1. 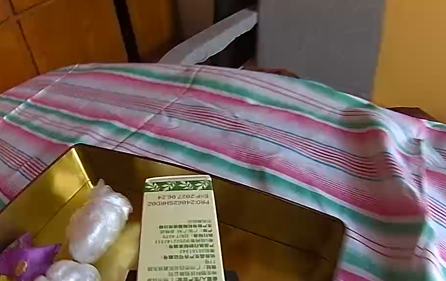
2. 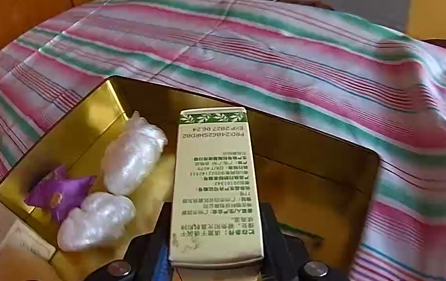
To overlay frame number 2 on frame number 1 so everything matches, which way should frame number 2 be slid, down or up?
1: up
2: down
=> 2
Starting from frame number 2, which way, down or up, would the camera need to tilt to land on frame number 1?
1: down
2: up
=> 2
